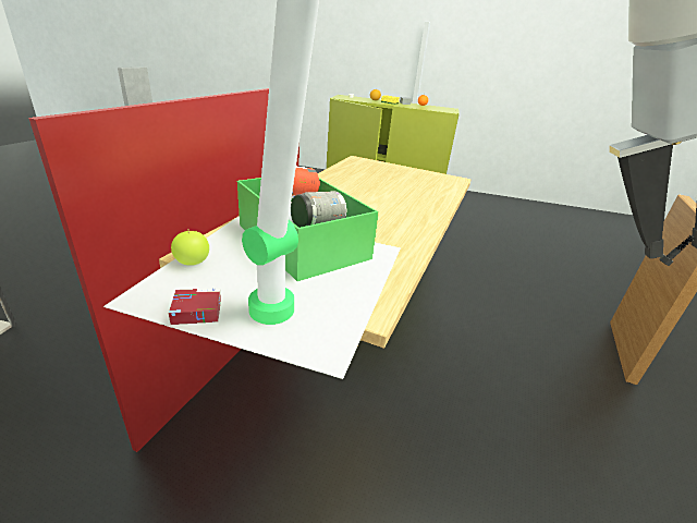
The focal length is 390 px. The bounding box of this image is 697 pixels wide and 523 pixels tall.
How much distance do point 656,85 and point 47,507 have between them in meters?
1.650

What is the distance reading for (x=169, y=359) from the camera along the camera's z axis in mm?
1349

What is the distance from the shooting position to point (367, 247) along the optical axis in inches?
34.61

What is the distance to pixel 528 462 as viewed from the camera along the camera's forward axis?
1.411 metres

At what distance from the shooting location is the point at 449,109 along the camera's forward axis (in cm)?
235.6

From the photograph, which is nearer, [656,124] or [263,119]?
[656,124]

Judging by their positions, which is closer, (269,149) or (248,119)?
(269,149)

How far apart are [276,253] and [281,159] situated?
0.152 metres

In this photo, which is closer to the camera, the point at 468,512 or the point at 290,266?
the point at 290,266

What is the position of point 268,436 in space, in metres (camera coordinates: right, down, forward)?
(-0.292, 0.637, 1.416)

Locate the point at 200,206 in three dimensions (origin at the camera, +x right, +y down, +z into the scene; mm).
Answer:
(-490, -183, 1291)

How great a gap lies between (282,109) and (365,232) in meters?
0.402

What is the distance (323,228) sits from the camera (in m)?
0.776

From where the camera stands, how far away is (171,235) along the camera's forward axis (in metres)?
1.206

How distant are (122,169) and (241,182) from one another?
1.070 ft

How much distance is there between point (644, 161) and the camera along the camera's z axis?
270 mm

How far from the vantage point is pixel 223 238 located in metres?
0.938
